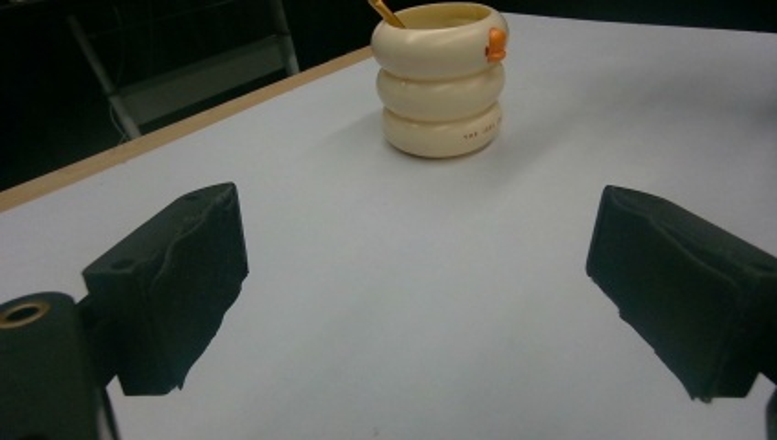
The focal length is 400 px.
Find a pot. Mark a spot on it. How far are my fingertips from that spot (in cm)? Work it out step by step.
Where the fingertips would meet: at (424, 227), depth ~ 11.2 cm
Pot: at (442, 77), depth ~ 28.3 cm
Ahead = object depth - fingertip depth = 28.3 - 11.2 = 17.1 cm
Right of the fingertips ~ 2.8 cm
Down from the fingertips ~ -10.3 cm
Straight-line distance = sqrt(ahead**2 + right**2 + down**2) = sqrt(17.1**2 + 2.8**2 + (-10.3)**2) = 20.2 cm
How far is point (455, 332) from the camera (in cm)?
20.1
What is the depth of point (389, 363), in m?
0.19
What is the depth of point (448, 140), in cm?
31.0
